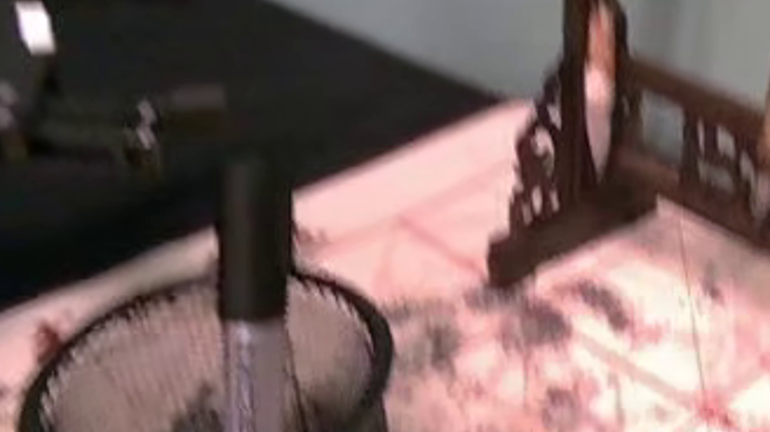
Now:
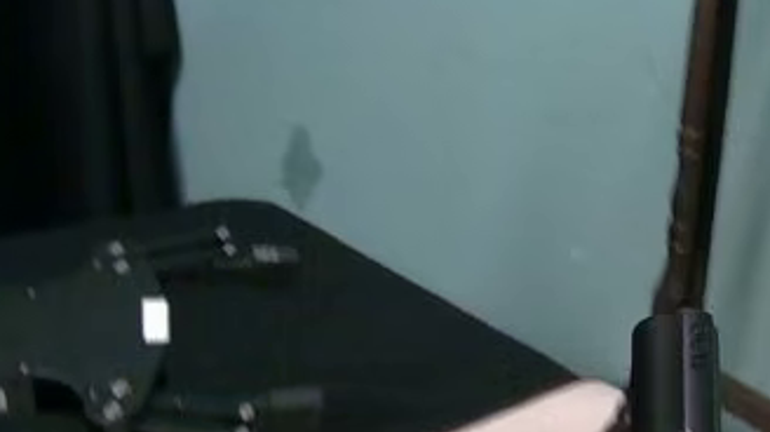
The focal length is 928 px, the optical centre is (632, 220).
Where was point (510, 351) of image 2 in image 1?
[439, 82]
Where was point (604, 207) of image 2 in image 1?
out of view
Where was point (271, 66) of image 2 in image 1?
out of view
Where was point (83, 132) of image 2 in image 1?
out of view
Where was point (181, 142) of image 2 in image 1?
out of view
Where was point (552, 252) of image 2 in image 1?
out of view
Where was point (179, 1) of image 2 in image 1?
out of view
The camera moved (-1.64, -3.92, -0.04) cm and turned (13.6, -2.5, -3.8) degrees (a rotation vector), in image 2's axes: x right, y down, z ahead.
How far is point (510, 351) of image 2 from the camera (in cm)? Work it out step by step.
Match in image 1: (439, 82)
Lens distortion: small
Without the rotation = (439, 82) rotated by (-13.6, 2.5, 3.8) degrees = (485, 293)
Shift in y = 293 - 351 = -58 px
Pixels from centre = 293 - 220 = 73 px
Depth = (focal length · move down - pixels from centre · move ahead) / shift = (928 · (-3.92) - 73 · (-0.04)) / (-58) = (-3637.76 - (-2.92)) / (-58) = -3634.84 / (-58) = 62.7 cm
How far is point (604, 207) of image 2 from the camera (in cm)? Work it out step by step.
Match in image 1: out of view, so can't triangulate
Estimated depth ≈ 56.6 cm
